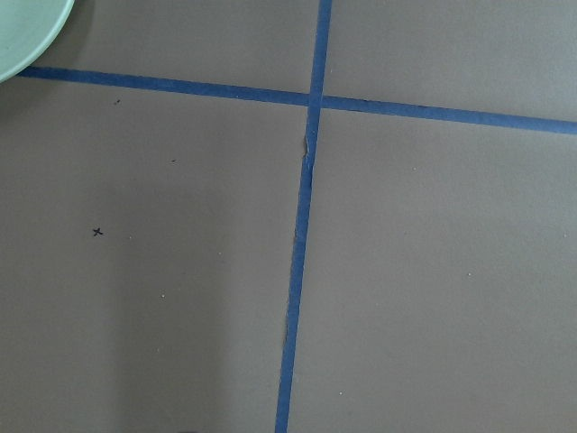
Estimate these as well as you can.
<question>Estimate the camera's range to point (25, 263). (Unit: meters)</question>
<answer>Approximately 0.341 m.</answer>
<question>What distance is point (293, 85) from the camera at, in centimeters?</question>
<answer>Approximately 34.2 cm.</answer>
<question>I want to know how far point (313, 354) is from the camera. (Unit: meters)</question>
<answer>Approximately 0.350 m.</answer>
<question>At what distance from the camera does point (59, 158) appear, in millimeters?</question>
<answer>Approximately 339 mm.</answer>
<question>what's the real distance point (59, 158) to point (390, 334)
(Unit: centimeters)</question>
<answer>Approximately 31.0 cm.</answer>
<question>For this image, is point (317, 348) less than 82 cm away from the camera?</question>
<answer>Yes.</answer>
